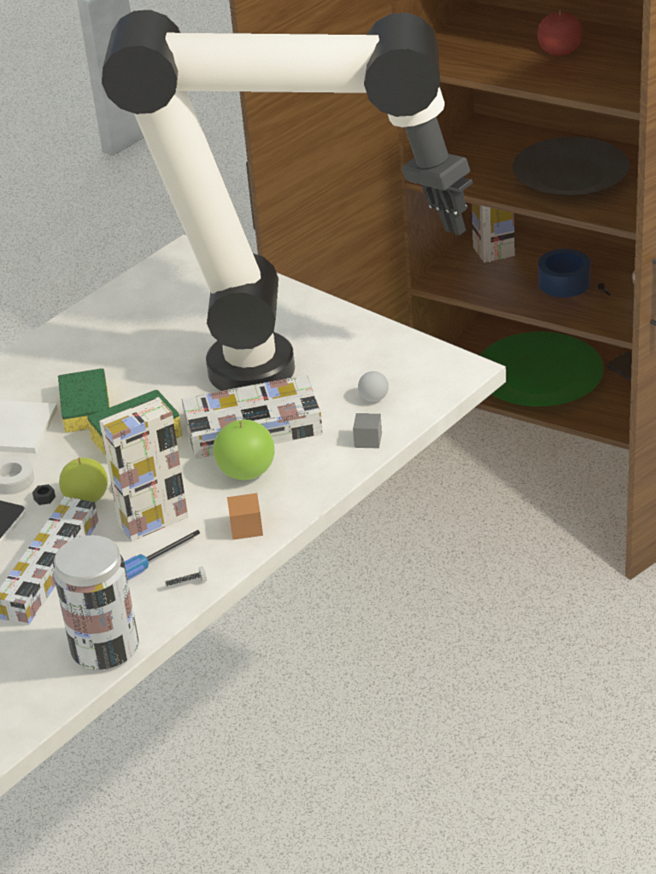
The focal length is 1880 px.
Query: What depth would a depth sensor at the camera report for the spot at (380, 515)?
Result: 3.64 meters
Query: What's the depth to the bolt at pixel (188, 577)?
Result: 2.33 meters
Query: At what distance from the camera does the ball at pixel (373, 386) appear?
Result: 2.59 meters
Query: Work out how far the cube at pixel (244, 516) is from the camera's viewpoint.
Result: 2.38 meters
Query: Where along the depth axis is the spot at (409, 335), counting from the camera?
Result: 2.74 meters
Query: How far away does the spot at (132, 802) sit from the point where this was shot?
Result: 3.10 meters
Query: Note to self: check how much farther the spot at (435, 855) is from the camera than the spot at (71, 534).
Result: 0.59 meters
